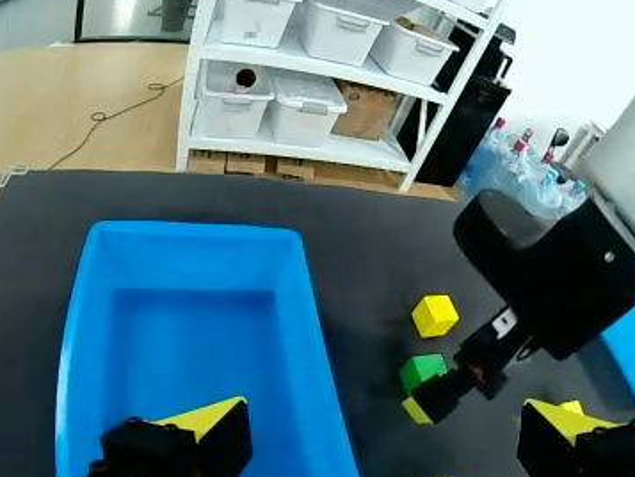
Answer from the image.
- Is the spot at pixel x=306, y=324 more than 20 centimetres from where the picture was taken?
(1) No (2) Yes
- 2
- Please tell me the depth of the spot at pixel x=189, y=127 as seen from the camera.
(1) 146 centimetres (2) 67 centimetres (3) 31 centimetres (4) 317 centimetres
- 1
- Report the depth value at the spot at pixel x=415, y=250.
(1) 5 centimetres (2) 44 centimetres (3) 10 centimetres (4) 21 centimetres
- 2
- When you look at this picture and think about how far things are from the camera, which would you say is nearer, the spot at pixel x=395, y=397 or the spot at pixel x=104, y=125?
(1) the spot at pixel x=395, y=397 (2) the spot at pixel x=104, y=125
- 1
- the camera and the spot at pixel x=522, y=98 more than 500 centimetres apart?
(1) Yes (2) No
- 2
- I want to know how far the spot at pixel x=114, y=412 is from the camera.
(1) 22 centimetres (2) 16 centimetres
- 1
